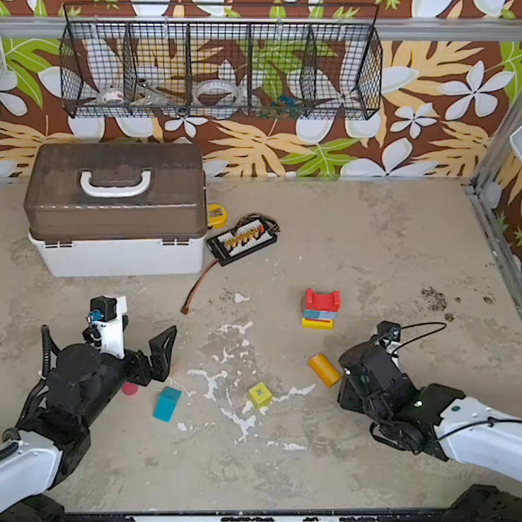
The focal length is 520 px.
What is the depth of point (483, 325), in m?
0.99
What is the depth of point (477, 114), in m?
1.13
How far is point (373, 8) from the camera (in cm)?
91.6
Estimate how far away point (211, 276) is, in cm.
106.8
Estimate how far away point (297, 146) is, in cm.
119.0
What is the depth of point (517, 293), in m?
1.07
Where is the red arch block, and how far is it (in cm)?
(313, 300), 95.1 cm
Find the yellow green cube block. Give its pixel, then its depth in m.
(259, 394), 0.876 m
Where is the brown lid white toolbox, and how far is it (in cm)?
(121, 211), 89.1 cm
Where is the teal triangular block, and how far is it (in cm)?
(165, 404), 88.1 cm
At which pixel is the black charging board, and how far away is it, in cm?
(253, 232), 111.0 cm
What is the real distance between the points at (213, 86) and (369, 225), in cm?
45.9
